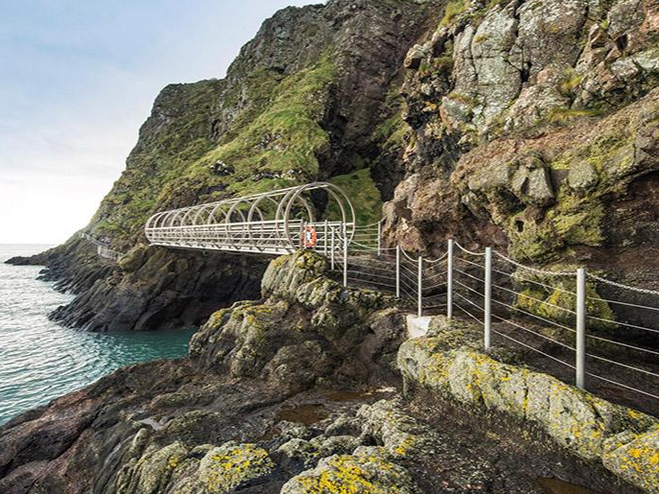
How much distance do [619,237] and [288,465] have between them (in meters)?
8.00

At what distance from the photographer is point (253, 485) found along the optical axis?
5.46 m

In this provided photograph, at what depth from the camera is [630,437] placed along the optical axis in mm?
4350

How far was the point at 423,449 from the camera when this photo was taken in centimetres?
551

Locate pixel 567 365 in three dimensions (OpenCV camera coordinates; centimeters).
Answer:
(424, 211, 659)

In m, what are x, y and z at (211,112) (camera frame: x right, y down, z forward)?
(-21.37, -24.97, 74.20)

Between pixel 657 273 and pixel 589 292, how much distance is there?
50.2 inches

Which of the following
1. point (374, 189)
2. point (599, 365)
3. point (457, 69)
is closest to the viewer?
point (599, 365)

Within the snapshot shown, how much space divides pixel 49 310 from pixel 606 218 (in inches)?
1654

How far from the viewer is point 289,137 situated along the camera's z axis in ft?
130

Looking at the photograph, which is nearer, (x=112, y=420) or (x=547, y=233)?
(x=547, y=233)

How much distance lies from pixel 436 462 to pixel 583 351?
107 inches

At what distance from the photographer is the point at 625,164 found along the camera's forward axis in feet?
24.8

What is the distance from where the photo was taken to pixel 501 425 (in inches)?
227

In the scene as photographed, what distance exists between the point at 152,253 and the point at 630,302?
107ft

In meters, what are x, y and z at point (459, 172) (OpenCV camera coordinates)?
(4.25, -2.42, 12.18)

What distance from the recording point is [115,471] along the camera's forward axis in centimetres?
820

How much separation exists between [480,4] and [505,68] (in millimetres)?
4550

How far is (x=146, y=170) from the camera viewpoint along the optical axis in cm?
7304

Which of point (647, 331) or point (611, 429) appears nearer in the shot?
point (611, 429)

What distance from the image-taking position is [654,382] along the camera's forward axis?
5.89m

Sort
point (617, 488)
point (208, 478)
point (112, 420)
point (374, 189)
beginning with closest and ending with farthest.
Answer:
point (617, 488) → point (208, 478) → point (112, 420) → point (374, 189)

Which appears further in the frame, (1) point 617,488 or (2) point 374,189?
(2) point 374,189
